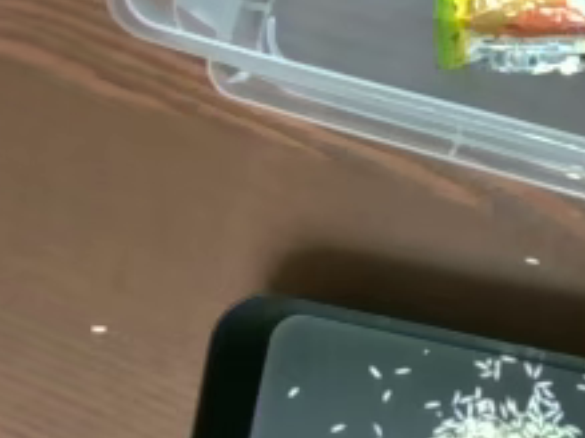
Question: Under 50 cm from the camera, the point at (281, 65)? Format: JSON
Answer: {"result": true}

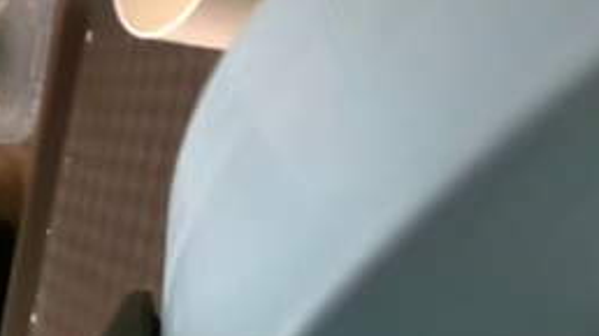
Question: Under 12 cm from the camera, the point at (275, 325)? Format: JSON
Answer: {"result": true}

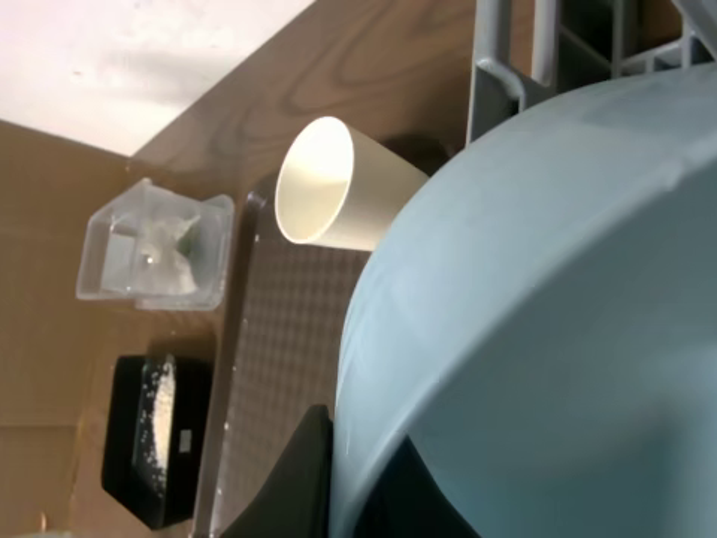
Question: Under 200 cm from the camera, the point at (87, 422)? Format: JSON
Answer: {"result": true}

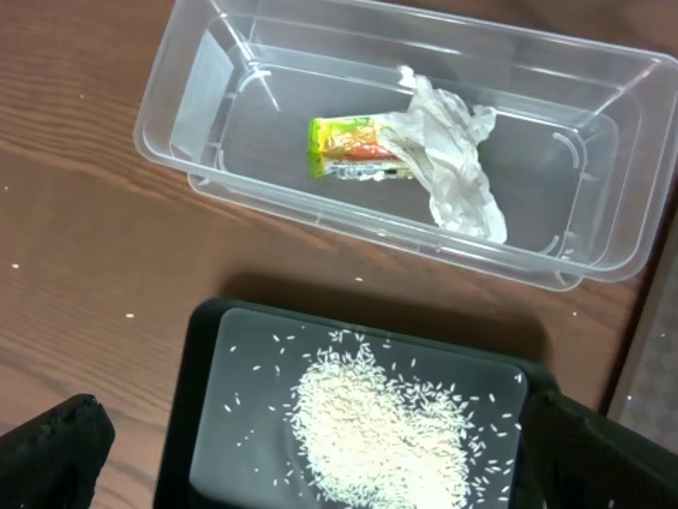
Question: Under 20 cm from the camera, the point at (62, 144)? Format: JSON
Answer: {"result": false}

